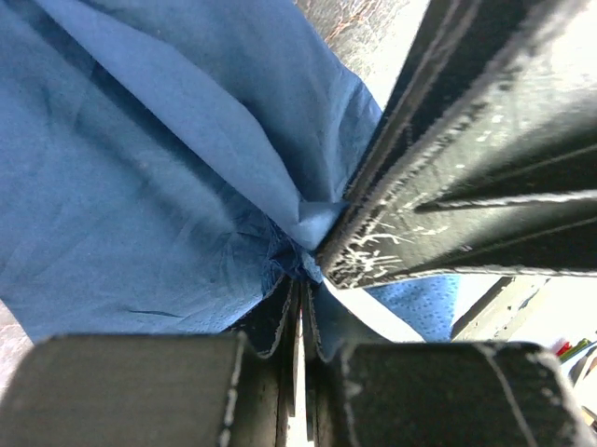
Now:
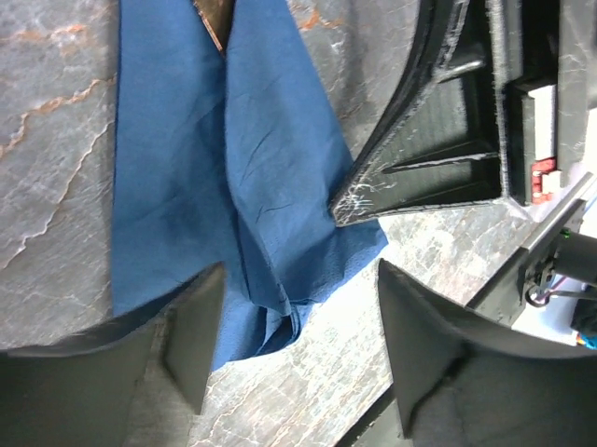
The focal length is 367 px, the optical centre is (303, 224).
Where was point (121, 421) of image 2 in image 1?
on the gripper
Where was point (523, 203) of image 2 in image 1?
moved
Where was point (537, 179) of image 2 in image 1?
out of view
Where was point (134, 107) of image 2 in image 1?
out of view
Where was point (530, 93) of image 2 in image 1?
out of view
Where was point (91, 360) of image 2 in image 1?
on the gripper
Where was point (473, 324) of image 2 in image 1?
on the gripper
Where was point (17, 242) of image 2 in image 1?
out of view
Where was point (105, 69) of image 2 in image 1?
out of view
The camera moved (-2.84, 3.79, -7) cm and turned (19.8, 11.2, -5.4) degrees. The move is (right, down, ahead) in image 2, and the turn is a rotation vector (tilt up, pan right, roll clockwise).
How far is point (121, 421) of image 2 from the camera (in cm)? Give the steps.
In image 1: it moves with the camera, so can't triangulate
Depth by eye ≈ 6.7 cm
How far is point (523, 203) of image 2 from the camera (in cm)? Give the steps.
In image 1: it moved, so can't triangulate
Depth by eye ≈ 15.3 cm
